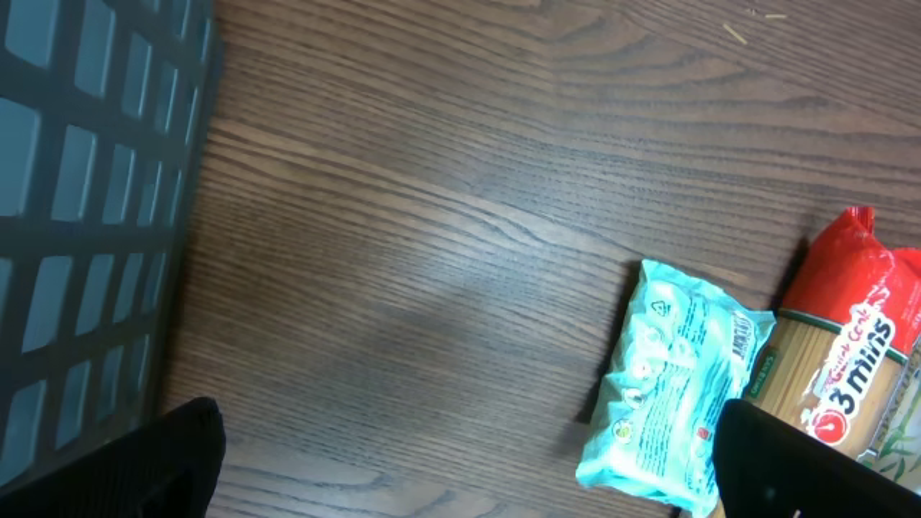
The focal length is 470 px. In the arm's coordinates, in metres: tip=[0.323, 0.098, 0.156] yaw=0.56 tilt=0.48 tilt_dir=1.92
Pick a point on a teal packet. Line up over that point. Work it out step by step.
Teal packet: pixel (692, 337)
Going straight down, the gripper lands at: (429, 323)
Gap right in the image: about 0.140 m
Gap up in the image: about -0.005 m
Image right, in the arm's axes = (cos(yaw), sin(yaw)) = (cos(0.56), sin(0.56)) = (0.847, 0.531)
Image up, in the arm's axes = (-sin(yaw), cos(yaw)) = (-0.531, 0.847)
Move = gap right * image right + gap up * image up = 0.140 * (0.847, 0.531) + (-0.005) * (-0.531, 0.847) = (0.121, 0.070) m
New position = tip + move = (0.323, 0.098) + (0.121, 0.070) = (0.444, 0.168) m
Length of the move = sqrt(0.121^2 + 0.070^2) = 0.140 m
Already lined up (within 0.02 m)? 0.140 >= 0.02, so no
